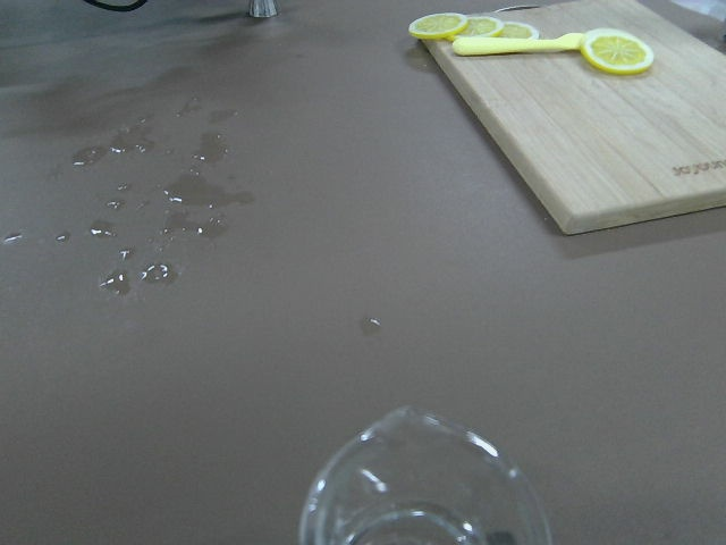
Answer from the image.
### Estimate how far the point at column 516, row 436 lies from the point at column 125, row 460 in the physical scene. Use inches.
My estimate is 7.1 inches.

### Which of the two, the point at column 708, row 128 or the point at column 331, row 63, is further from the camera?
The more distant is the point at column 331, row 63.

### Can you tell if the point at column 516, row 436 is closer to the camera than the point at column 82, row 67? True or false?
True.

